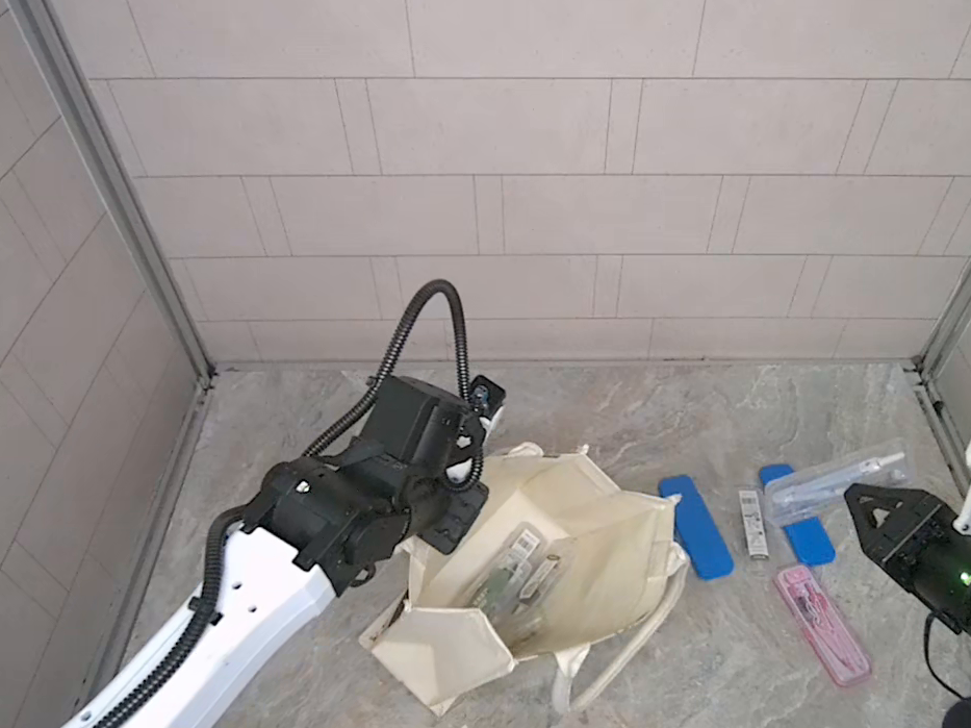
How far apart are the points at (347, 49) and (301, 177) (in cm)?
18.3
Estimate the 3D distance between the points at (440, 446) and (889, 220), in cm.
81.2
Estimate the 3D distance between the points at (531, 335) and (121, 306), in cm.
58.3
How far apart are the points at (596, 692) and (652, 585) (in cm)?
13.1
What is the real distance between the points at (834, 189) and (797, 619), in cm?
56.1
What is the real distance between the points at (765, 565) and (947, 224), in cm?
53.9
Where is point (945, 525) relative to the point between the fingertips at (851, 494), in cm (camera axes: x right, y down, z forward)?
2.1, 1.2, -10.6
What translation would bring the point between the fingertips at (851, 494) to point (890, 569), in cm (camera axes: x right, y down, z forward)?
-1.6, 4.3, -10.3
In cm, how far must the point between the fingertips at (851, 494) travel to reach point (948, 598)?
12.7
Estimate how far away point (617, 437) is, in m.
1.12
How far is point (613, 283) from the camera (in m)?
1.14
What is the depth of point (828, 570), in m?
0.98
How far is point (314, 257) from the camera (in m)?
1.10
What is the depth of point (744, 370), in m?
1.21
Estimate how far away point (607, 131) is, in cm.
95.8
